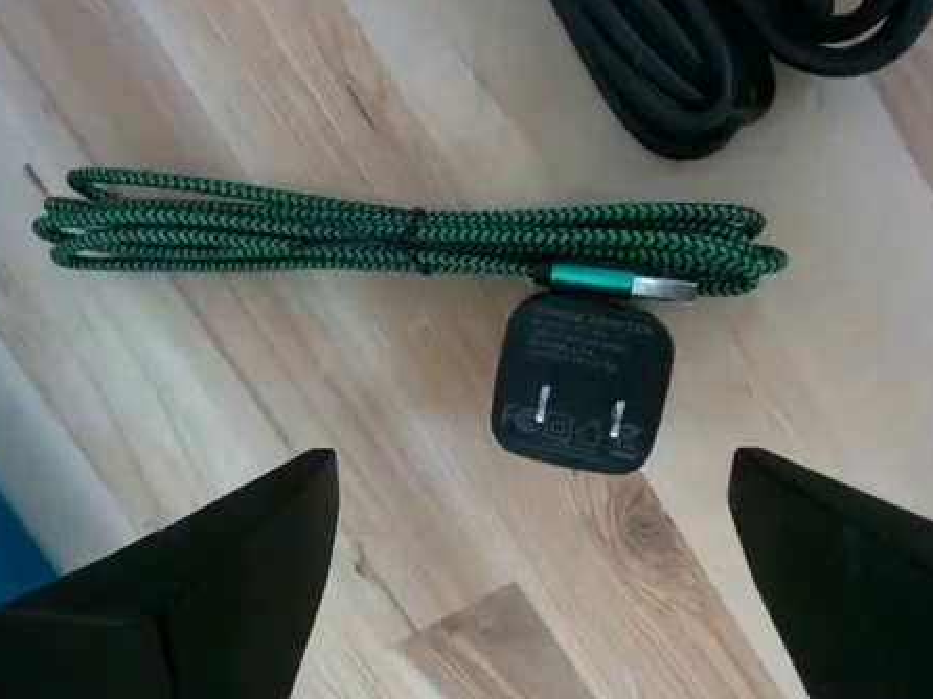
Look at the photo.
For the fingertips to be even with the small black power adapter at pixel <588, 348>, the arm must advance 0.024 metres.
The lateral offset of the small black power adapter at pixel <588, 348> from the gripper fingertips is 0.010 metres right.
